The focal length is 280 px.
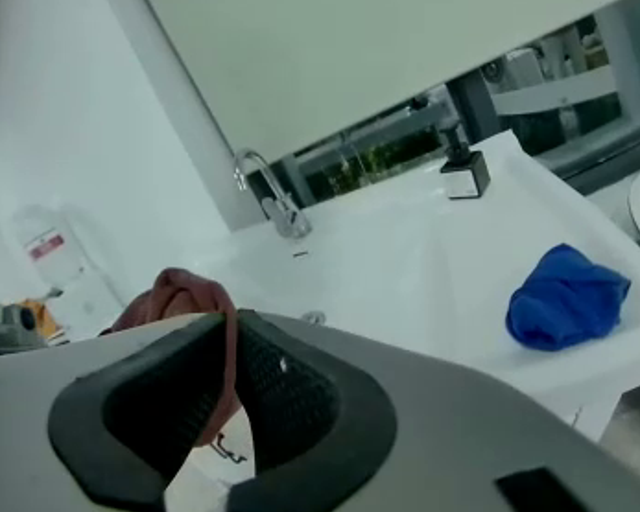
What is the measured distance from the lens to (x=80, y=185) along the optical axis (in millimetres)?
912

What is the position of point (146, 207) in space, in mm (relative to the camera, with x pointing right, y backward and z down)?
(-614, -864, -153)

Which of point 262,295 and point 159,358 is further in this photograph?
point 262,295

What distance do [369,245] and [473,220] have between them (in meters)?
0.20

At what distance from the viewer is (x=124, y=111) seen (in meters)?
0.66

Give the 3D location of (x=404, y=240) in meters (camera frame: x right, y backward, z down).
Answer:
(0.160, -0.552, -0.026)

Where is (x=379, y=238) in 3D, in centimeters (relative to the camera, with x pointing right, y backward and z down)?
(11.8, -58.4, -3.3)

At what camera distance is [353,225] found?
62.4 cm

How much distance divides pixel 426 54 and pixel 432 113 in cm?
55.8

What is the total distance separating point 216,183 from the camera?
2.602ft

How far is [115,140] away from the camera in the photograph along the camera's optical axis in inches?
28.97

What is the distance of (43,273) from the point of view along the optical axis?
951 millimetres

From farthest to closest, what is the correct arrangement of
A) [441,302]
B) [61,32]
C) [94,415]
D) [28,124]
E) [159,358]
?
[28,124] > [61,32] > [441,302] > [159,358] > [94,415]

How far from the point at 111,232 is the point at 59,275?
405 millimetres

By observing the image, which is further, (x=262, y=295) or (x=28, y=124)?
(x=28, y=124)

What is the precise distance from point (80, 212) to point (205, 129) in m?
0.85

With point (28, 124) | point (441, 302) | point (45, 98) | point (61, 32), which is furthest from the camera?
point (28, 124)

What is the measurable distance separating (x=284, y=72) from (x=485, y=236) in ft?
2.07

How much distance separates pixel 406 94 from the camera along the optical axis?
654 mm

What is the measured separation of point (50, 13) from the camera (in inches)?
18.22

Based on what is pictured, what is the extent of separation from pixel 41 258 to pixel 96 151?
0.66 meters

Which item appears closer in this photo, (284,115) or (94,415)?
(94,415)

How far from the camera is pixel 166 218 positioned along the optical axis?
0.86 m
